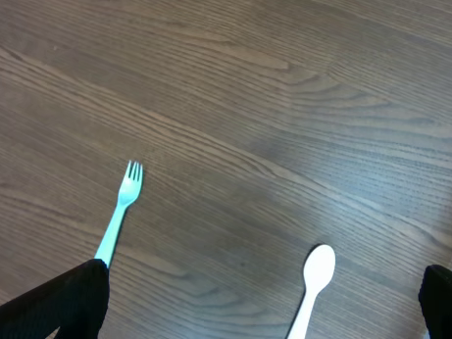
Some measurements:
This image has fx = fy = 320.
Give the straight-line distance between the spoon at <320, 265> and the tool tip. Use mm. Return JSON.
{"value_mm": 286}
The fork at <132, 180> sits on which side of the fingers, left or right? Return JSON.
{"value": "left"}
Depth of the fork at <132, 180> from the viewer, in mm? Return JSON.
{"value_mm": 389}
